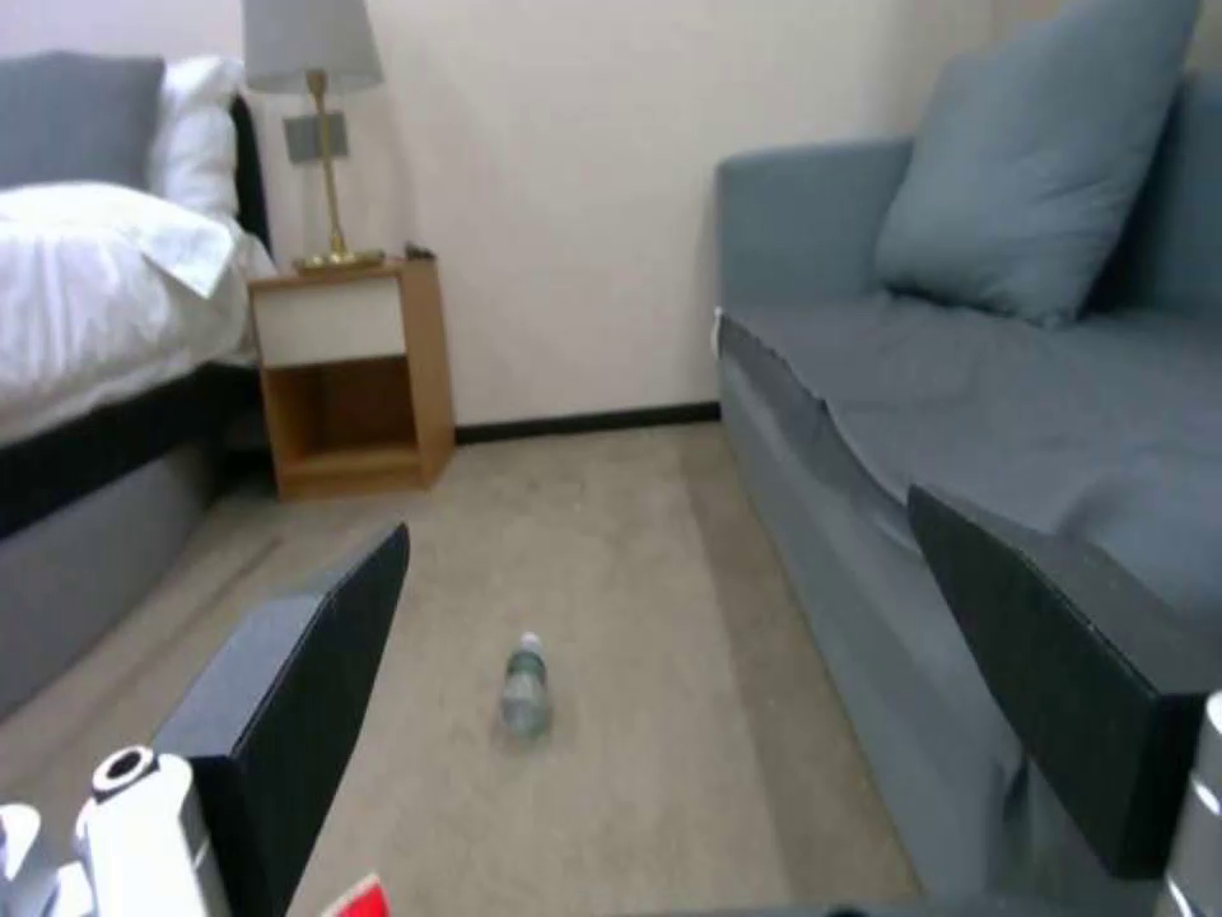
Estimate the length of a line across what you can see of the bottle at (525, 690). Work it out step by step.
Physical size ≈ 14.3 cm
Edges: (525, 634), (525, 739)
Apparent size = 739 − 634 = 105 px
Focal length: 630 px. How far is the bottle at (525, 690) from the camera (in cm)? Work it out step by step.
Depth = focal length × physical size / apparent size = 630 × 14.3 / 105 = 85.8 cm
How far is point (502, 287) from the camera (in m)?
1.85
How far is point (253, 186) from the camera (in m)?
1.75
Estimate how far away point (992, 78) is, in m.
1.23
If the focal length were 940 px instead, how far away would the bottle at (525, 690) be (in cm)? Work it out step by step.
Depth = focal length × physical size / apparent size = 940 × 14.3 / 105 = 128.0 cm
